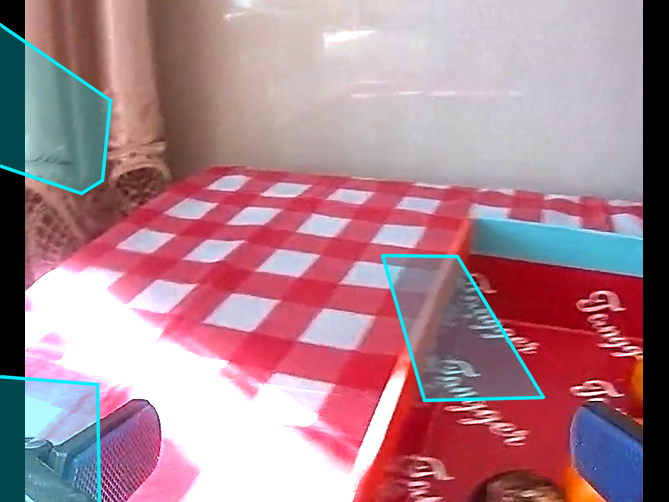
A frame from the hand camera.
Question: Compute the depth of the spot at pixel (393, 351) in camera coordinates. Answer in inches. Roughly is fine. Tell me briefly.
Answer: Roughly 12 inches.

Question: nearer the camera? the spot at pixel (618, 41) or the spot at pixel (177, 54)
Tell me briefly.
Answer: Closer: the spot at pixel (618, 41)

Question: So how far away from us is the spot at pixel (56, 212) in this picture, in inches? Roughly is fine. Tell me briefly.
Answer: Around 21 inches.

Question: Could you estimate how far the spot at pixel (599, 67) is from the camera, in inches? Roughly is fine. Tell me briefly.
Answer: Roughly 19 inches.

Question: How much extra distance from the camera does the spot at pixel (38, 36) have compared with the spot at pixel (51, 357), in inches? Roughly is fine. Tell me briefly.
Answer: 7 inches behind.

